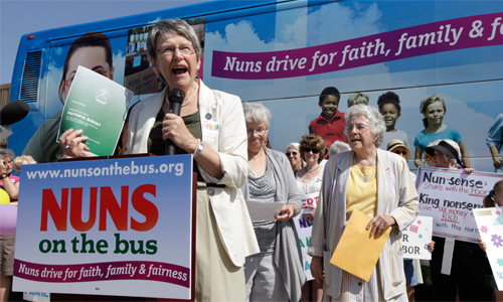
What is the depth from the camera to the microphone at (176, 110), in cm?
192.5
